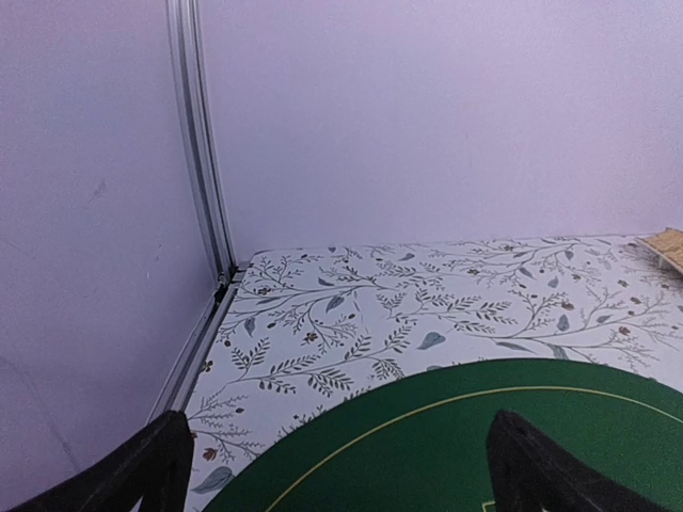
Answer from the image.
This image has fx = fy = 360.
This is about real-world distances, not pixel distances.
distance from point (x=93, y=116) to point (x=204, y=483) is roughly 0.31 m
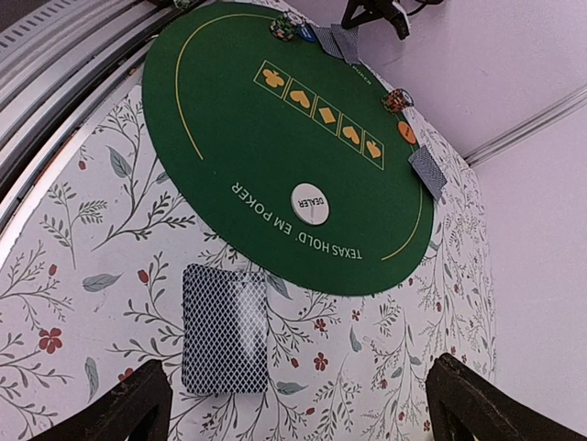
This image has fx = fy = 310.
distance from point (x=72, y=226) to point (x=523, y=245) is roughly 0.74 m
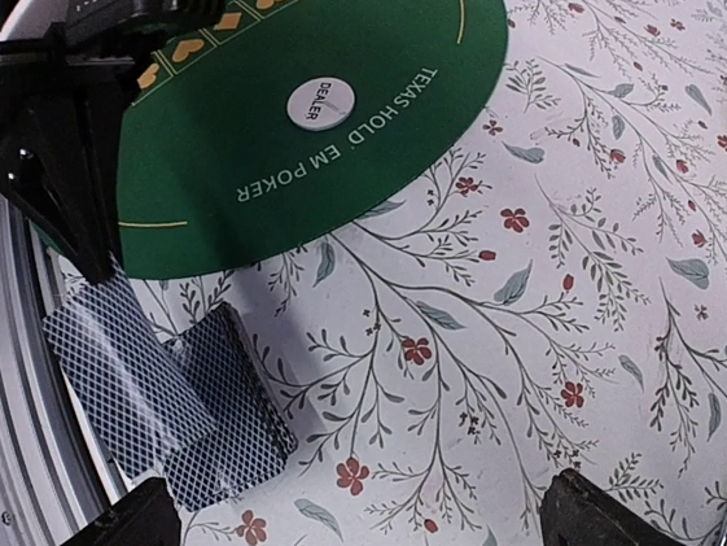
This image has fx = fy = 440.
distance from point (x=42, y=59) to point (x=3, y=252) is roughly 0.26 m
